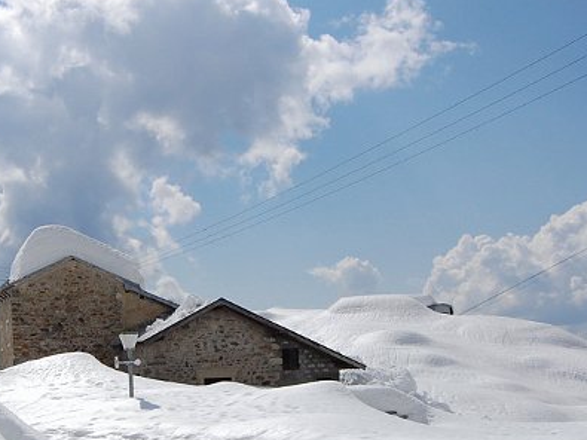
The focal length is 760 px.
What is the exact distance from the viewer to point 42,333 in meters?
28.2

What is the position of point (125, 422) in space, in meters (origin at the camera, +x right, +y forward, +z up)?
(-3.29, 14.44, -4.00)

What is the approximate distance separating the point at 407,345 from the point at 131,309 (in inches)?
550

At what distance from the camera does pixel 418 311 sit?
47277 millimetres

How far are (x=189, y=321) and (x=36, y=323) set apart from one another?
7.62 meters

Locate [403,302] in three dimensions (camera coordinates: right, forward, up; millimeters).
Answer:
(6708, 48456, -5270)

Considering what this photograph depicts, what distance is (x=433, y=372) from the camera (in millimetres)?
33107

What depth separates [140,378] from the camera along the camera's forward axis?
21334 millimetres

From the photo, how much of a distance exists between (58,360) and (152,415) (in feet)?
29.3

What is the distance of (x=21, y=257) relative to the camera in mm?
29955

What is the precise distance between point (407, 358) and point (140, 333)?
41.7 feet

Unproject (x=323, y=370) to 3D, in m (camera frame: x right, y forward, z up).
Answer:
(0.92, 24.48, -4.89)

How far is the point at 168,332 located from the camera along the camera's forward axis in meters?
24.3

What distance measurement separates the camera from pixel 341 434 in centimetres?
1288

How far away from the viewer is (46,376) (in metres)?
21.0

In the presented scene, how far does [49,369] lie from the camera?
71.5 feet

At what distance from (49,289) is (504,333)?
84.6 feet

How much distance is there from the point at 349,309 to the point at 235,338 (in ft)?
76.6
